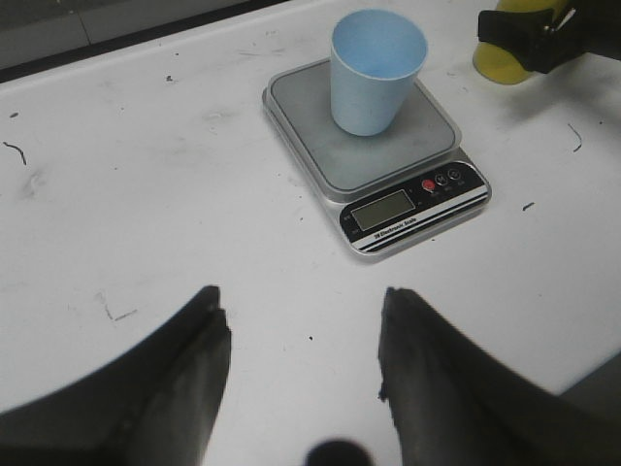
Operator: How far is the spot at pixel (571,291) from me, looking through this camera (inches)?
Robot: 16.0 inches or so.
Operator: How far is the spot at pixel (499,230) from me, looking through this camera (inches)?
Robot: 16.9 inches or so.
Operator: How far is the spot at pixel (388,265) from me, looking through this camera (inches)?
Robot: 15.9 inches or so.
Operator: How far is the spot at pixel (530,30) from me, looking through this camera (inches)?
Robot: 16.4 inches or so.
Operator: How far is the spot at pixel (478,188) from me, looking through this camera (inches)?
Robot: 16.8 inches or so.
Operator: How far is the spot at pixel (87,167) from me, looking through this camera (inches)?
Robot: 16.9 inches or so.
